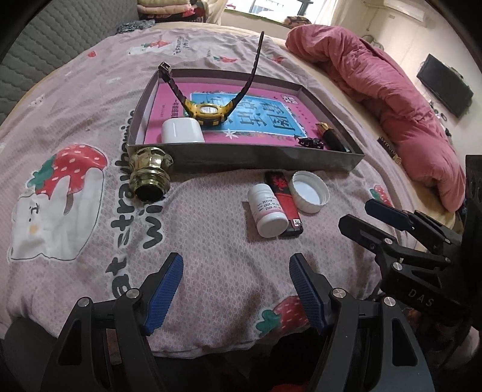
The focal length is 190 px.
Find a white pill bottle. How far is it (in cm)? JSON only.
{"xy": [268, 210], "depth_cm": 15.3}
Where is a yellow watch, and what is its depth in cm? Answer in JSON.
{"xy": [209, 112], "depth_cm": 20.8}
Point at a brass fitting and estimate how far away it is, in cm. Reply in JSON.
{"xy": [149, 175], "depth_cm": 13.7}
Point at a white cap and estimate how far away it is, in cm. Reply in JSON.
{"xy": [310, 191], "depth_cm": 21.0}
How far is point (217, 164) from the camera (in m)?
0.182
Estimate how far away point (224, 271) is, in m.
0.144
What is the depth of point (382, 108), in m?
0.490
